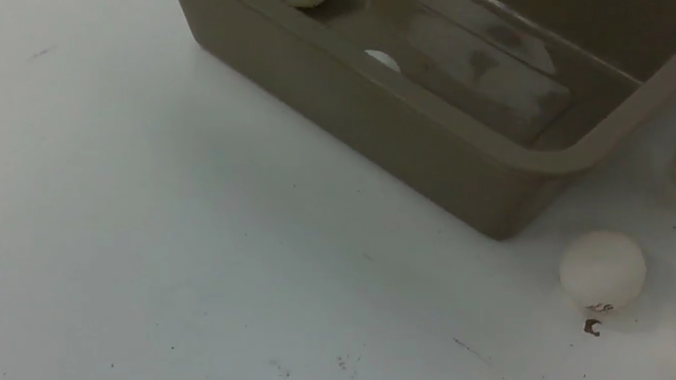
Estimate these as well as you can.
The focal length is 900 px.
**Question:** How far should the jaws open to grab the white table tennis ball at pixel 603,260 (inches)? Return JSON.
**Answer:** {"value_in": 1.5}

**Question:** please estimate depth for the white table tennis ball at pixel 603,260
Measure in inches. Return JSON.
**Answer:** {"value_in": 17.0}

